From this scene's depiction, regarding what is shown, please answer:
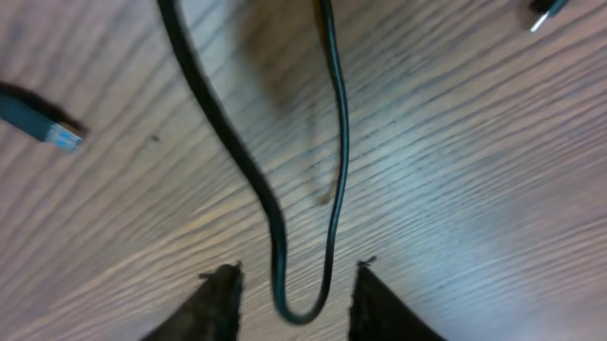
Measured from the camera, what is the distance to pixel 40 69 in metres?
0.137

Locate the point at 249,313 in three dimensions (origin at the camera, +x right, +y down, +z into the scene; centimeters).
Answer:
(-4.3, 12.2, 25.8)

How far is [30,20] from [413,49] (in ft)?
0.530

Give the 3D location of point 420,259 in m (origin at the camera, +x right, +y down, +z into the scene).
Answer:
(0.086, 0.065, 0.220)

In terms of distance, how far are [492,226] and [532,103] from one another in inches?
3.48

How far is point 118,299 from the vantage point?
0.245 m

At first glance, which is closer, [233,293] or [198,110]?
[233,293]

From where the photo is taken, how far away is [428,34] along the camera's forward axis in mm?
132

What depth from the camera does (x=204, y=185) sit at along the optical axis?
6.99 inches

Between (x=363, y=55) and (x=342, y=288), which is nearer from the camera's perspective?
(x=363, y=55)

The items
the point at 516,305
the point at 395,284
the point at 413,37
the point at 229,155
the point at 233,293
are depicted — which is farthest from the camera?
the point at 516,305

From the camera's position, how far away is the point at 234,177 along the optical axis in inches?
6.89

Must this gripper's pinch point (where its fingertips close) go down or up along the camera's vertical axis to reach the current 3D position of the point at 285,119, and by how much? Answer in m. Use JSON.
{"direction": "up", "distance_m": 0.059}

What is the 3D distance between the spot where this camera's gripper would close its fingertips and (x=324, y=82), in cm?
9.0

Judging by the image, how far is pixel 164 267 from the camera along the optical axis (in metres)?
0.221

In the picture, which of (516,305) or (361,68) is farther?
(516,305)

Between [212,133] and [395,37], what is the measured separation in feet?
0.320

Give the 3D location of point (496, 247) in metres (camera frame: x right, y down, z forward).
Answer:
(0.138, 0.056, 0.215)

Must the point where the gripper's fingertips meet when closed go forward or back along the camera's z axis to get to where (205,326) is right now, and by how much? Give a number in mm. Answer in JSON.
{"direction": "back", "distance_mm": 36}

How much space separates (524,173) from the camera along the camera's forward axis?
0.177 meters

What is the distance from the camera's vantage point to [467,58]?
0.451 ft

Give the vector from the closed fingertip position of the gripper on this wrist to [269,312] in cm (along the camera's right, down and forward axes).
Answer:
(-2.6, 8.6, 16.3)

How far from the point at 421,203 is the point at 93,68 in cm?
18.8

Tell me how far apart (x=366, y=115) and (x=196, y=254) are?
149 millimetres

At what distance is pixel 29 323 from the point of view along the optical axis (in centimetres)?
26.3

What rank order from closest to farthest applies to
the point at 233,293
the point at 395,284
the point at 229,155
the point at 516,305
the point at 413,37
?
1. the point at 233,293
2. the point at 413,37
3. the point at 229,155
4. the point at 395,284
5. the point at 516,305

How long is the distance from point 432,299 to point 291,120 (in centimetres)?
20.0
